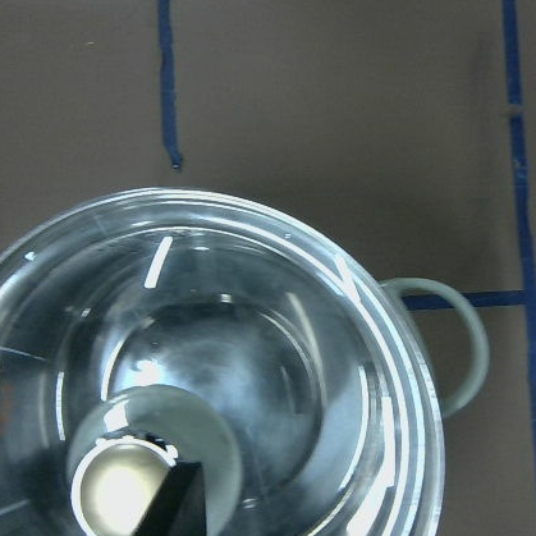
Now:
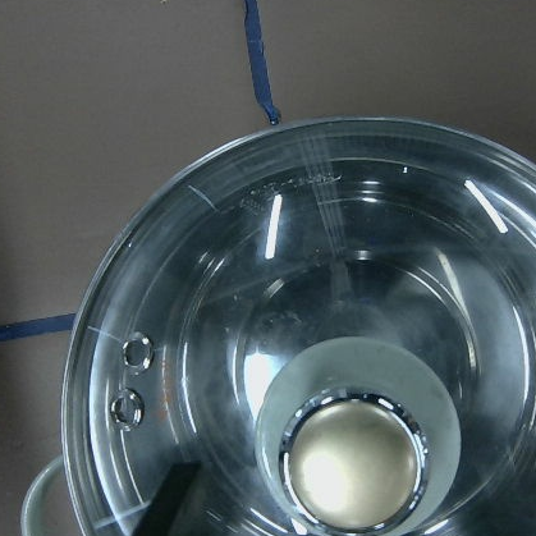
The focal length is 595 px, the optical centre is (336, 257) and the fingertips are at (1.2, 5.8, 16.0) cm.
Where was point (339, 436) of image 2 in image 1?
[121, 469]
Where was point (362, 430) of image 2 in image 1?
[140, 465]
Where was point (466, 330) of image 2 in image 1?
[313, 378]
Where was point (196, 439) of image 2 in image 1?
[59, 445]
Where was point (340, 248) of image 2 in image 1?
[213, 290]
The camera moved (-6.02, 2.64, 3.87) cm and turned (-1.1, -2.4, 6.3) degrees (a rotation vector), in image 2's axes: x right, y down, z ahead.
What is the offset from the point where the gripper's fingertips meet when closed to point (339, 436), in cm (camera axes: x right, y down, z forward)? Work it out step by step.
In image 1: (121, 469)
Lens distortion: small
With the camera's turn undone = (121, 469) rotated by (1.1, 2.4, -6.3) degrees = (173, 474)
Parallax in x = 173 - 339 = -166 px
Pixels from centre = 173 - 336 = -163 px
Depth = (focal length · move right - pixels from centre · move ahead) / parallax = (595 · (-6.02) - (-163) · 3.87) / (-166) = (-3581.9 - (-630.81)) / (-166) = -2951.09 / (-166) = 17.8 cm
Right of the camera = (x - centre x) · depth / focal length = (339 - 336) · 17.8 / 595 = 0.1 cm
Down from the camera = (y - centre y) · depth / focal length = (436 - 257) · 17.8 / 595 = 5.4 cm
Offset = (right, down, depth) - fingertips = (0.1, 5.4, 17.8) - (1.2, 5.8, 16.0) = (-1.1, -0.4, 1.8) cm
Would the fingertips close on that exact spot? no
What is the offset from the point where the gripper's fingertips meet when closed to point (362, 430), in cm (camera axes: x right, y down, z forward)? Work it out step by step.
In image 1: (140, 465)
Lens distortion: small
With the camera's turn undone = (140, 465) rotated by (1.1, 2.4, -6.3) degrees = (191, 468)
Parallax in x = 191 - 362 = -171 px
Pixels from centre = 191 - 336 = -145 px
Depth = (focal length · move right - pixels from centre · move ahead) / parallax = (595 · (-6.02) - (-145) · 3.87) / (-171) = (-3581.9 - (-561.15)) / (-171) = -3020.75 / (-171) = 17.7 cm
Right of the camera = (x - centre x) · depth / focal length = (362 - 336) · 17.7 / 595 = 0.8 cm
Down from the camera = (y - centre y) · depth / focal length = (430 - 257) · 17.7 / 595 = 5.1 cm
Offset = (right, down, depth) - fingertips = (0.8, 5.1, 17.7) - (1.2, 5.8, 16.0) = (-0.4, -0.7, 1.7) cm
Would the fingertips close on that exact spot? no
